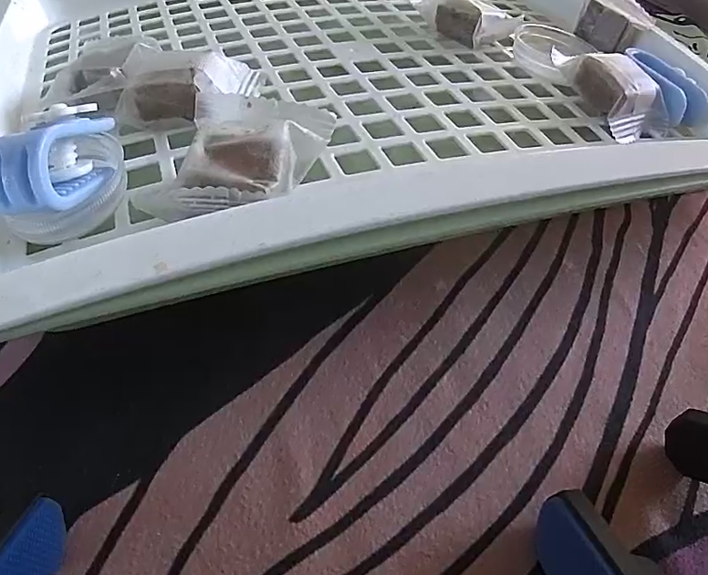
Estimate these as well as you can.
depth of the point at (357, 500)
about 11.4 centimetres

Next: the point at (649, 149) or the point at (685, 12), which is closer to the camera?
the point at (649, 149)

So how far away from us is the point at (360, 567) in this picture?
about 10.4 centimetres

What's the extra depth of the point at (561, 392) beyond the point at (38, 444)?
about 2.2 centimetres

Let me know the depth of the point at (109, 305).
about 10.2 centimetres

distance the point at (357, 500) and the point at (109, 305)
about 6.6 centimetres

